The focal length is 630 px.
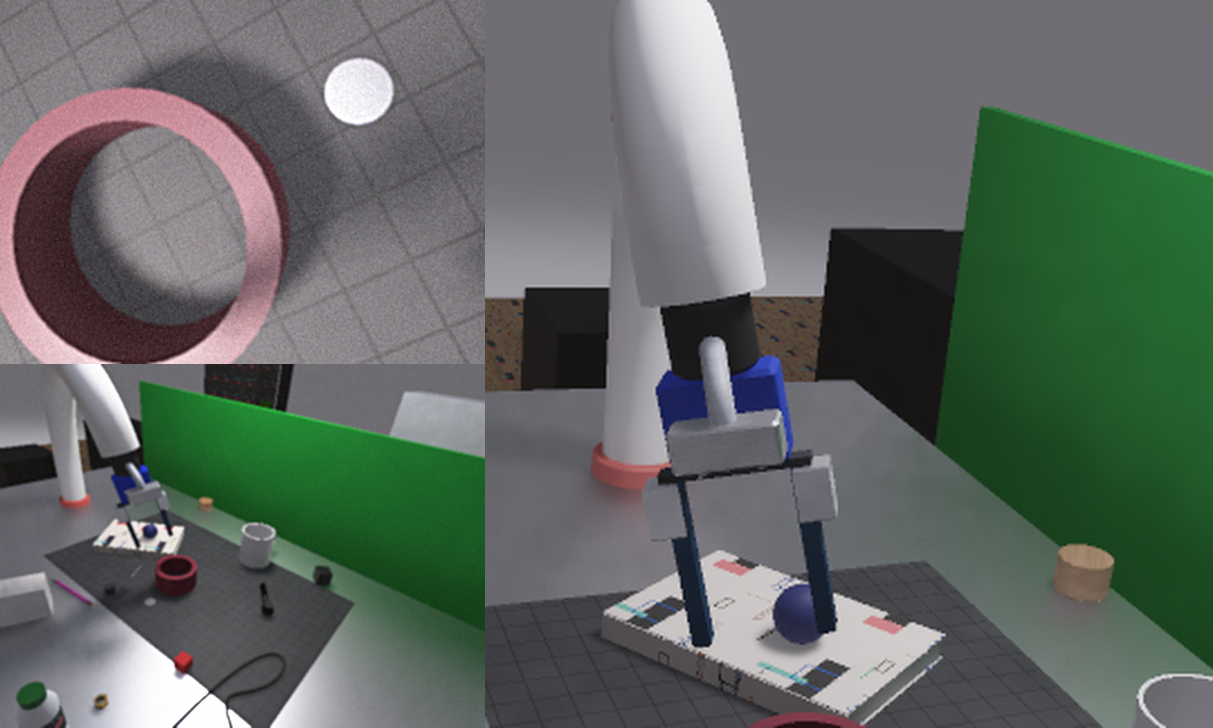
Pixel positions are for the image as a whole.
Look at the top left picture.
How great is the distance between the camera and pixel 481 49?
22.3cm

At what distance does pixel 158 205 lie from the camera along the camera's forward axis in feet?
0.787

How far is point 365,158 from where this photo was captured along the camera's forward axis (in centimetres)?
22.9

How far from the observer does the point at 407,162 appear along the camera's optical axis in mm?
228

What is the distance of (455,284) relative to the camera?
228mm

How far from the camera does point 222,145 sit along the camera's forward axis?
18.7 centimetres

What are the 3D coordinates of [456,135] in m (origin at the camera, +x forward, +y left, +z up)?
(0.225, -0.072, 0.016)

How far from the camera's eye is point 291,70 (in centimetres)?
23.1

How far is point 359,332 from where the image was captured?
9.16 inches
